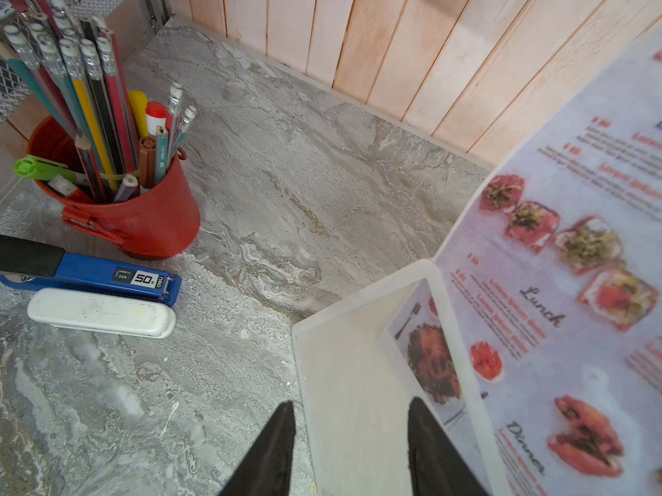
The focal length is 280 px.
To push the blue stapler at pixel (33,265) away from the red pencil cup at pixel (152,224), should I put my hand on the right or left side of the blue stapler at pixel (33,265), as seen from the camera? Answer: right
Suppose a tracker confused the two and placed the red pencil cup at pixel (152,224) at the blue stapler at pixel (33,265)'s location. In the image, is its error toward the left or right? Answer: left
